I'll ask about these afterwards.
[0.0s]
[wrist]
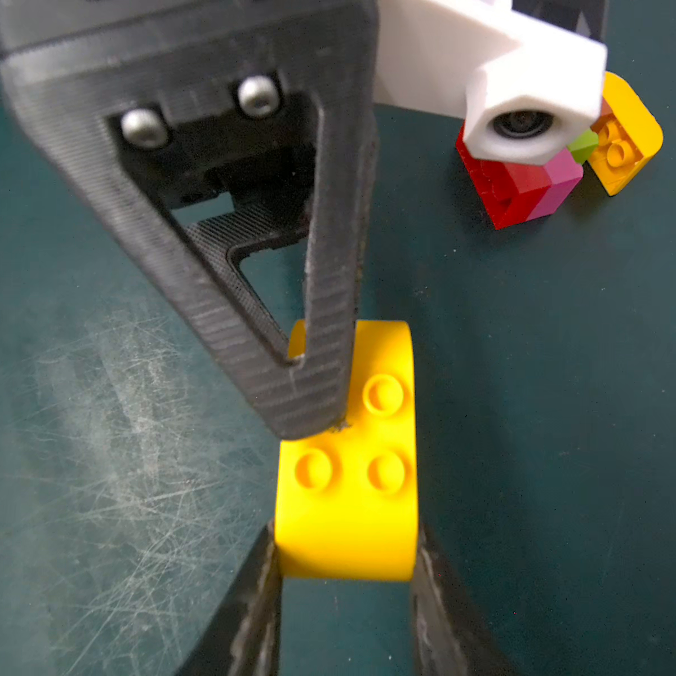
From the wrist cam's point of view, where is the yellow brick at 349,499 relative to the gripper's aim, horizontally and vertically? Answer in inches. right 0.1 inches; up 0.7 inches
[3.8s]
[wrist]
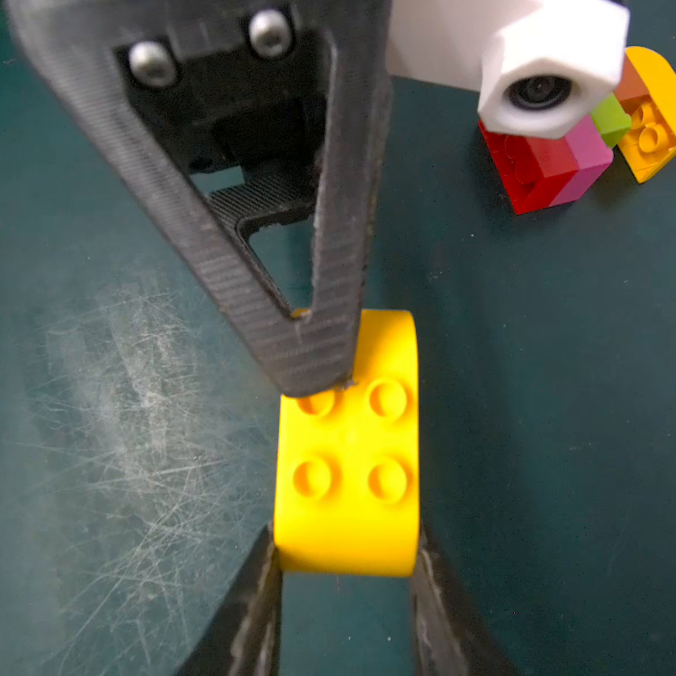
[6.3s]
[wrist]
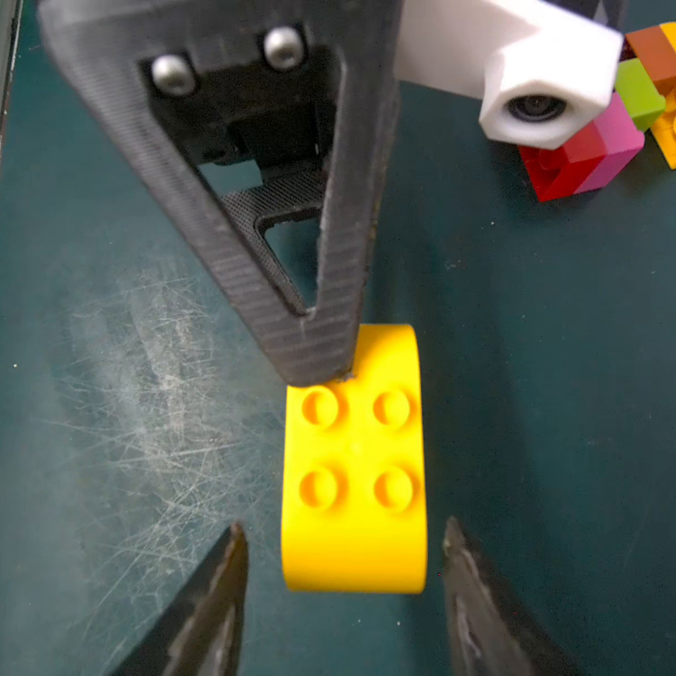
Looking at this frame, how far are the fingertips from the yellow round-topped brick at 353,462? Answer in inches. 0.9 inches
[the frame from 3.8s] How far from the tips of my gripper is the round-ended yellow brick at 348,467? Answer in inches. 0.9 inches
